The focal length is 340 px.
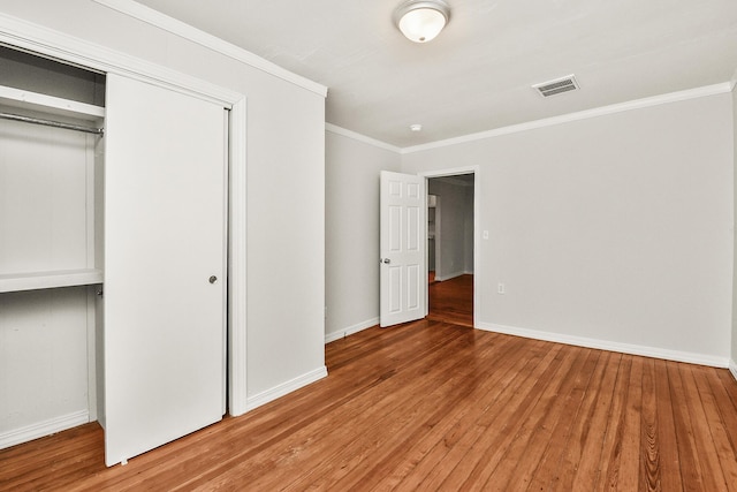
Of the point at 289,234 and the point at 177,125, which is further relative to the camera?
the point at 289,234

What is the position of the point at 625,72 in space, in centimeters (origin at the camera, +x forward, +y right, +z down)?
(261, 200, -135)

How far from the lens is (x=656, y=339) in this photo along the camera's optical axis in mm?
3213

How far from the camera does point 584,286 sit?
357 centimetres

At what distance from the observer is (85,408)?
214 centimetres

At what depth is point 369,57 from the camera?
7.76 ft

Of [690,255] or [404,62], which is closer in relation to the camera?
[404,62]

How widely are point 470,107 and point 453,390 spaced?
103 inches

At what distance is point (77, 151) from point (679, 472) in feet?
12.5

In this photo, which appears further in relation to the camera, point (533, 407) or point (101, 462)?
point (533, 407)

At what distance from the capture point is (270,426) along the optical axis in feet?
6.98

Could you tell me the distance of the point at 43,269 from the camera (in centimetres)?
197

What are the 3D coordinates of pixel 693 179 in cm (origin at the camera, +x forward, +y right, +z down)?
(304, 295, -61)

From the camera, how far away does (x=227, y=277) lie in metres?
2.29

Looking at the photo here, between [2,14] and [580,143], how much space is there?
14.3 ft

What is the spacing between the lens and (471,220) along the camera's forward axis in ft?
30.4

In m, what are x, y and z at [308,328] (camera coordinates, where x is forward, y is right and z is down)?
(2.74, -0.49, 0.68)

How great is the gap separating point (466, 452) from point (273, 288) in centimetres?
163

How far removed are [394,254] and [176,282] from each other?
2790 millimetres

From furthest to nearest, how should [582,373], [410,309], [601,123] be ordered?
[410,309] > [601,123] > [582,373]

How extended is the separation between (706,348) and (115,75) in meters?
4.89

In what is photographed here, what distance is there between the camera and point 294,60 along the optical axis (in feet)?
7.89

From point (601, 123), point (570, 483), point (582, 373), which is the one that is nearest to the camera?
point (570, 483)
